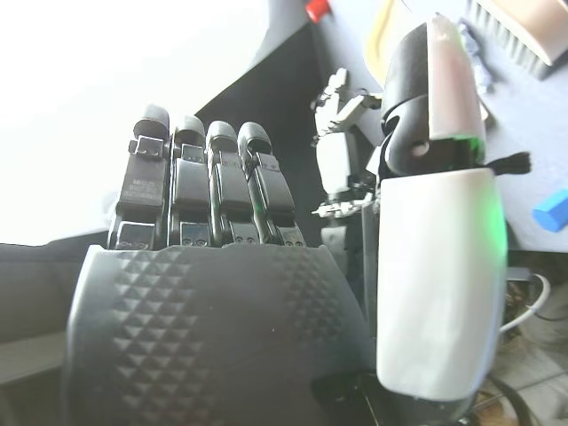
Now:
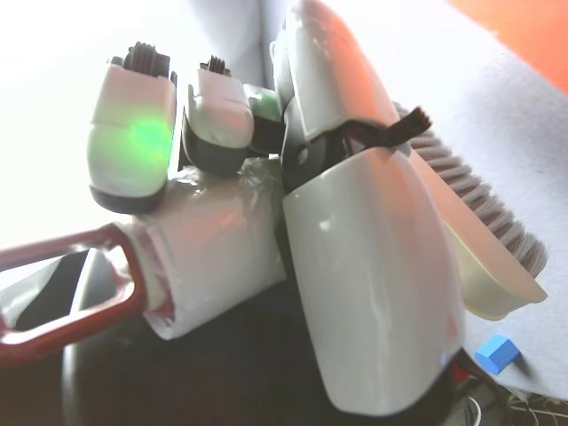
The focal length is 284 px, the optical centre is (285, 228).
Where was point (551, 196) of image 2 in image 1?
out of view
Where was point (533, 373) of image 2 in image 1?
out of view
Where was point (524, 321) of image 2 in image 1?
out of view
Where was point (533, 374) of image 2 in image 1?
out of view
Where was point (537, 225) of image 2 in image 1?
out of view
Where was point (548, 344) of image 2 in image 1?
out of view
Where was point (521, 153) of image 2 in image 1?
out of view
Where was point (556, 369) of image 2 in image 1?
out of view
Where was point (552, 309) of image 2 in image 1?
out of view
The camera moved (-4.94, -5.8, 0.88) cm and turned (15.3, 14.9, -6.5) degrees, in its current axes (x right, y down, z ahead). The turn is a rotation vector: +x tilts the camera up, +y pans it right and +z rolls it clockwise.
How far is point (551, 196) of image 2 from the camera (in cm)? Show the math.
Match in image 1: out of view, so can't triangulate
Estimated depth ≈ 20.1 cm
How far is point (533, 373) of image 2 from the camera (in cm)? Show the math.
Match in image 1: out of view, so can't triangulate
Estimated depth ≈ 29.9 cm
